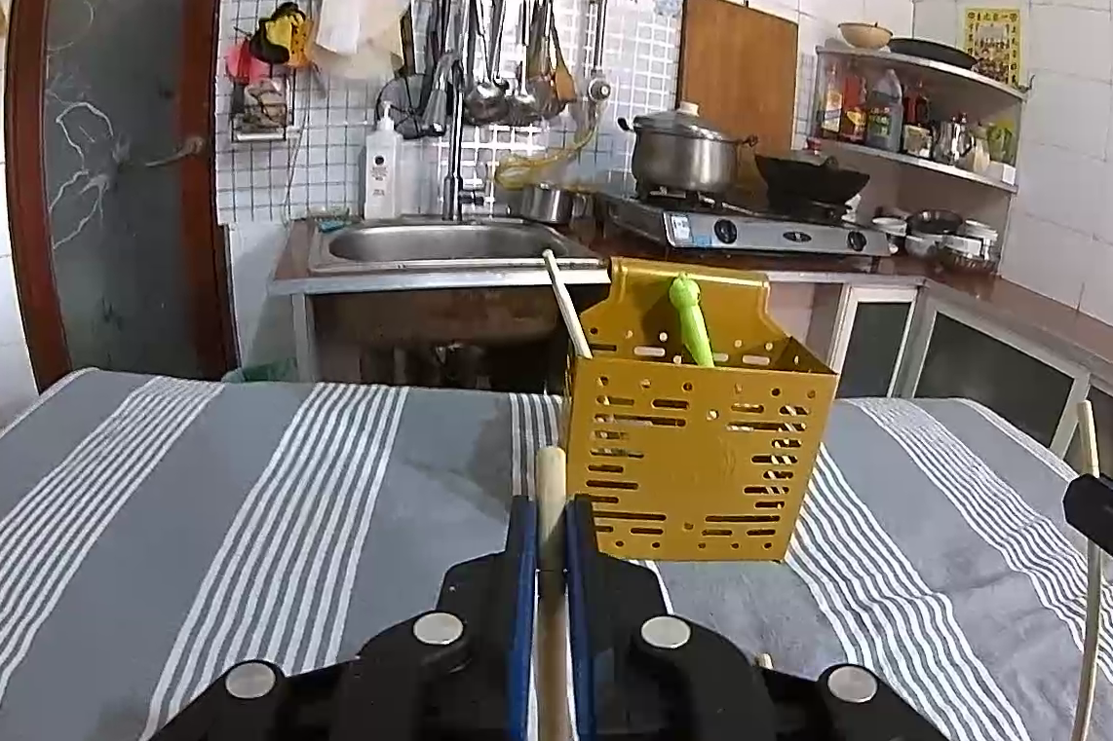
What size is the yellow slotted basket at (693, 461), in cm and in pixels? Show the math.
True size ≈ 18.0 cm
Edge pixels: (679, 559), (718, 271)
Apparent size = √((718 − 679)² + (559 − 271)²) = 291 px
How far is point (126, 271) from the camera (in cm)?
125.5
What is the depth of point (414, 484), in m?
0.40
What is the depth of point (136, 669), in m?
0.22
